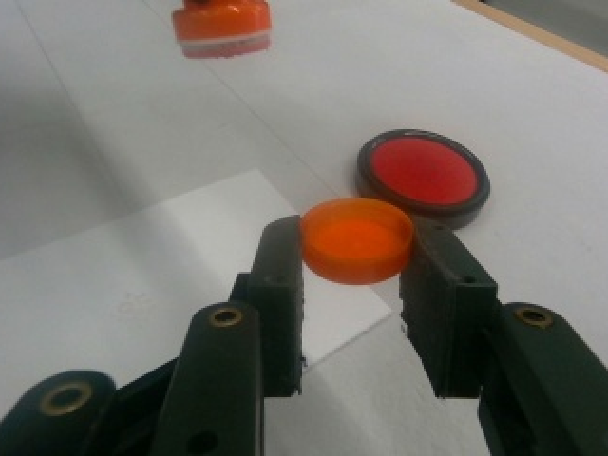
whether the white sheet @ (103, 285) is farther from the viewer than the stamp @ (221, 23)
A. Yes
B. No
A
Which is closer: pixel (215, 234), pixel (529, 152)?
A. pixel (215, 234)
B. pixel (529, 152)
A
Along the viewing direction, how far away is pixel (196, 113)?
A. 25.1cm
B. 113.0cm
C. 53.3cm
A
The white sheet @ (103, 285) from the stamp @ (221, 23), distance?
A. 11.3cm
B. 5.4cm
C. 48.9cm
D. 23.4cm
A
Please tell me the depth of pixel (35, 130) as seen from the camera.
A. 11.2cm
B. 22.8cm
B
What distance is pixel (599, 329) from the camera at?
A. 16.6cm
B. 8.9cm
A
